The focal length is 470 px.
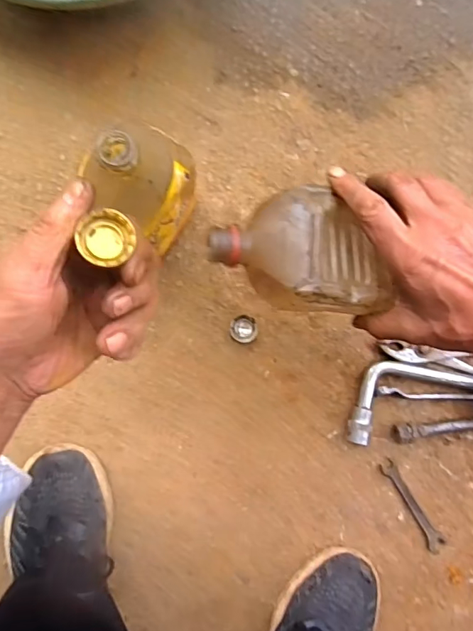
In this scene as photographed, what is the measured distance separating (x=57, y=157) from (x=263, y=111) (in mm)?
238

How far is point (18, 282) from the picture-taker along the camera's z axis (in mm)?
242

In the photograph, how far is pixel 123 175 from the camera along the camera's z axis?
33.5 centimetres

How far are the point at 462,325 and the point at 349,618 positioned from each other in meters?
0.357

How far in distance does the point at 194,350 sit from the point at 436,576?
384mm

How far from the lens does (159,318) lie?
1.731ft

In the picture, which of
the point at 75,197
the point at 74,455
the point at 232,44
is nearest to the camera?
the point at 75,197

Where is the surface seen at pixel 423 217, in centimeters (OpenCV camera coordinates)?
(12.6, -6.6, 31.5)

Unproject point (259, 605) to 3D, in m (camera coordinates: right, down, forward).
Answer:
(0.026, 0.328, 0.529)

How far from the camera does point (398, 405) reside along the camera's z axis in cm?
53.8

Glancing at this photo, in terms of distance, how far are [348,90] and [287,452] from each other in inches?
16.61

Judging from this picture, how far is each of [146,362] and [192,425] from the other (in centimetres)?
8.9

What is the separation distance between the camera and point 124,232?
0.258 m

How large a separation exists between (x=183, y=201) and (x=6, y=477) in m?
0.287

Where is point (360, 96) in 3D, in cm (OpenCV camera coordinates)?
(14.4, -25.4, 54.1)

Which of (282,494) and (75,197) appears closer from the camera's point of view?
(75,197)

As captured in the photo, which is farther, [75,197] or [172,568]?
[172,568]

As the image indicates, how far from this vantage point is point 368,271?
351 mm

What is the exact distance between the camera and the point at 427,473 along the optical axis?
0.540 m

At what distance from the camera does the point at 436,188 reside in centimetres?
34.1

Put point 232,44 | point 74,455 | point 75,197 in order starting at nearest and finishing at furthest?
point 75,197 → point 74,455 → point 232,44

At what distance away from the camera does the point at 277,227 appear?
0.330 m

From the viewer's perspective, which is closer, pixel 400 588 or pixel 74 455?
pixel 74 455
